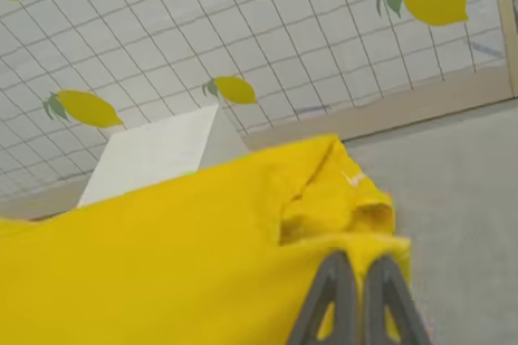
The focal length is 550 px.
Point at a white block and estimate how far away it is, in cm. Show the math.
Location: (161, 146)
Opposite edges: (94, 170), (237, 126)
Size in pixels = √((237 − 94)² + (170 − 126)²) = 150 px
Physical size ≈ 24.6 cm
Depth = focal length × physical size / size in pixels = 550 × 24.6 / 150 = 90.2 cm
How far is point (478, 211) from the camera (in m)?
0.276
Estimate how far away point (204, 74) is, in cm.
85.7
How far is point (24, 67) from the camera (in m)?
0.856
